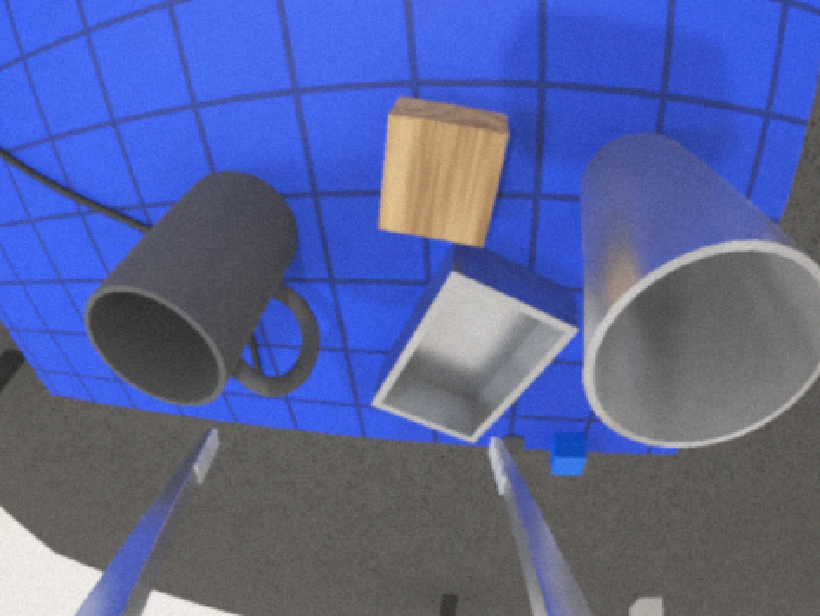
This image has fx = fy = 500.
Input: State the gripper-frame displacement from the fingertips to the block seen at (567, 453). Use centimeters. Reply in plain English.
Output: To land the fingertips on the block seen at (567, 453), translate the gripper 14 cm right, 10 cm down and 12 cm forward.
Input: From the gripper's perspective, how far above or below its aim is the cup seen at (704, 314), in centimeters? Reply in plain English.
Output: In the gripper frame, the cup seen at (704, 314)'s up/down displacement from the approach line is 4 cm up.
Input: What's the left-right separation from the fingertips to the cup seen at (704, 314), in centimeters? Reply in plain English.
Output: With respect to the gripper tips, the lateral displacement of the cup seen at (704, 314) is 15 cm right.
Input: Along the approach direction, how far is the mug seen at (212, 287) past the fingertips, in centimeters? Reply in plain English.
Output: The fingertips would draw even with the mug seen at (212, 287) after a forward move of 4 cm.
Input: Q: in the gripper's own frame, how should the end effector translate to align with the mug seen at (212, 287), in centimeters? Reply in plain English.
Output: Aligning the claw with the mug seen at (212, 287) in the gripper frame takes 6 cm left and 4 cm up.
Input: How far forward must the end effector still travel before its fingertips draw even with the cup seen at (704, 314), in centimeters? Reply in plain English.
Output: Projected onto the approach axis, the distance from the fingertips to the cup seen at (704, 314) comes to 3 cm.
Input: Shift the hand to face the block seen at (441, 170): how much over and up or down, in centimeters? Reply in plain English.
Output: The in-plane displacement between the gripper axis and the block seen at (441, 170) amounts to 3 cm right and 9 cm up.
